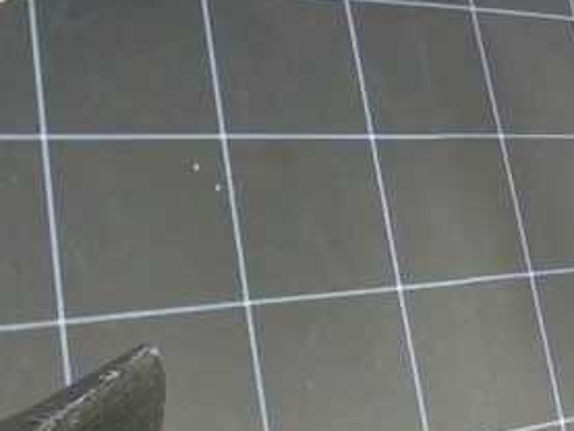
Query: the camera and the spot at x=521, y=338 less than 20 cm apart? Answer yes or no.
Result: No
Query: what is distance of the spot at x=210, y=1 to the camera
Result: Approximately 56.1 cm
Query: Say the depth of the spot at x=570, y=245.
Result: Approximately 59.5 cm
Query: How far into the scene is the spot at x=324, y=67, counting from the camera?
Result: Approximately 57.3 cm
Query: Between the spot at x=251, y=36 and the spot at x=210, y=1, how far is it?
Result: Approximately 3.4 cm
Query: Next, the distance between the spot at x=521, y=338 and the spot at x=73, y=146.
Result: Approximately 31.7 cm
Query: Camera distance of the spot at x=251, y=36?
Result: Approximately 56.3 cm
